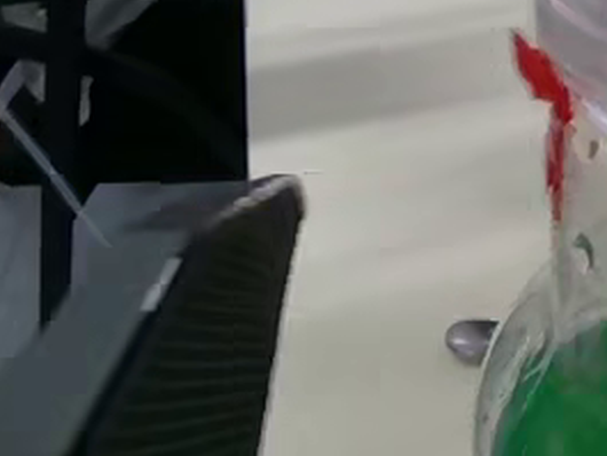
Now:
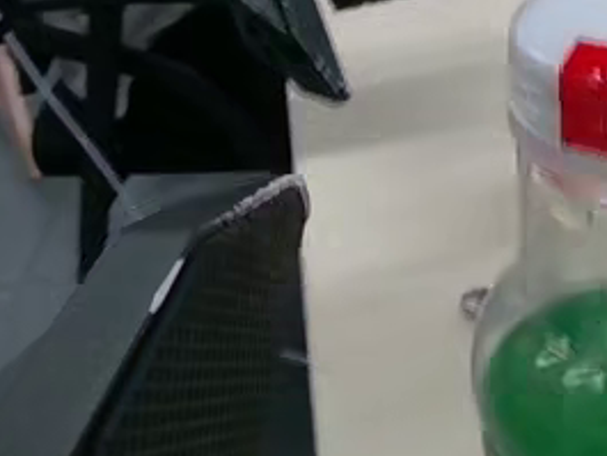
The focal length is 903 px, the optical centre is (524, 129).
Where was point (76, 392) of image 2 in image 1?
on the gripper
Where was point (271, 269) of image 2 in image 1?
on the gripper
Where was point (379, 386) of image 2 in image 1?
[341, 435]
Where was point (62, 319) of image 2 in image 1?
on the gripper
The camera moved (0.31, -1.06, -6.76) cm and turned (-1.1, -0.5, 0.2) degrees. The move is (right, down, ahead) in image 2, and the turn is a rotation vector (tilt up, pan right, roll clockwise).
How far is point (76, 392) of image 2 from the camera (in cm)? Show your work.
Same point in image 1: it moves with the camera, so can't triangulate
Depth ≈ 6.0 cm
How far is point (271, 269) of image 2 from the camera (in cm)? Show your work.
Same point in image 1: it moves with the camera, so can't triangulate
Depth ≈ 9.3 cm
